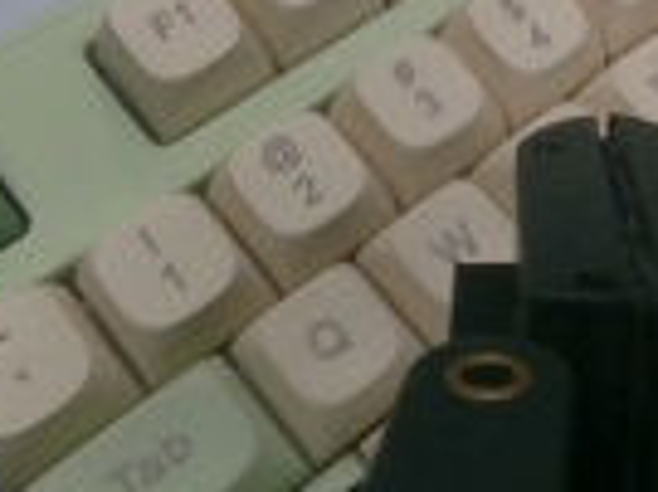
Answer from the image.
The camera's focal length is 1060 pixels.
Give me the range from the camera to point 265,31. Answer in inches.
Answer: 5.7 in
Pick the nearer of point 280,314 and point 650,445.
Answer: Point 650,445
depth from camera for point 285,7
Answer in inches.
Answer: 5.6 in
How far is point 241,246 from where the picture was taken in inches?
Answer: 5.3 in
